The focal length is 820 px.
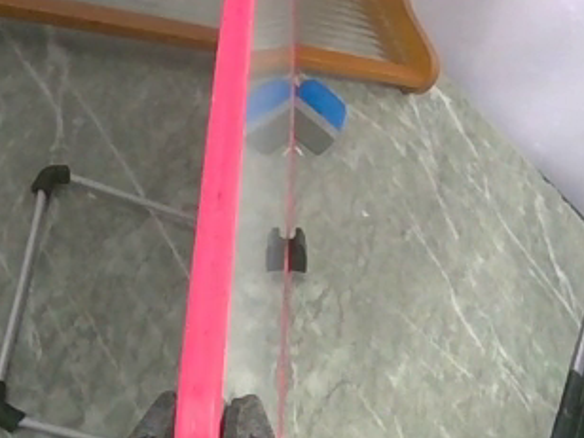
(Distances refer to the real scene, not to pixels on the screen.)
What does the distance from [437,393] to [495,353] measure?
86 mm

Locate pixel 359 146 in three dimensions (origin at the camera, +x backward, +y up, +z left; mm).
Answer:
(-656, 55, -52)

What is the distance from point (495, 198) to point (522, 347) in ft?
0.515

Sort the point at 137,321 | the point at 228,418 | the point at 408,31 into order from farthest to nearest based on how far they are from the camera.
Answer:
the point at 408,31, the point at 137,321, the point at 228,418

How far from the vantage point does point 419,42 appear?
739 millimetres

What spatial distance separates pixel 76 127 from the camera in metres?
0.488

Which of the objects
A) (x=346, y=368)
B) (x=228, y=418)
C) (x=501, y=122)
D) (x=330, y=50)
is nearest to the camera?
(x=228, y=418)

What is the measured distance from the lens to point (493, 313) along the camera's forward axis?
641mm

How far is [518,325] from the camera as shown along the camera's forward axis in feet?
2.146

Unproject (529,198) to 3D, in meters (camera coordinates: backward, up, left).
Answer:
(-0.782, 0.017, -0.220)

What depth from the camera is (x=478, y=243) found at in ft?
2.244

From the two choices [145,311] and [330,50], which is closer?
[145,311]

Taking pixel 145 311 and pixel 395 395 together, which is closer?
pixel 145 311

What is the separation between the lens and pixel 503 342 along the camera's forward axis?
2.064ft

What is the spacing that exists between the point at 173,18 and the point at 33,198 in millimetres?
217

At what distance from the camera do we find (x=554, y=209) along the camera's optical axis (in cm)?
80.0

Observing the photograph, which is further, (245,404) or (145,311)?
(145,311)

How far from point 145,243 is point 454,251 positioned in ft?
0.928

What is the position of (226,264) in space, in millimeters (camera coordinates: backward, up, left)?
(-125, -7, 10)

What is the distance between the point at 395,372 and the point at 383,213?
0.457 feet

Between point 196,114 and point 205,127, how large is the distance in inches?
0.44

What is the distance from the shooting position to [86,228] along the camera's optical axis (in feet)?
1.475

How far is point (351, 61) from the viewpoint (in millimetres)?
682
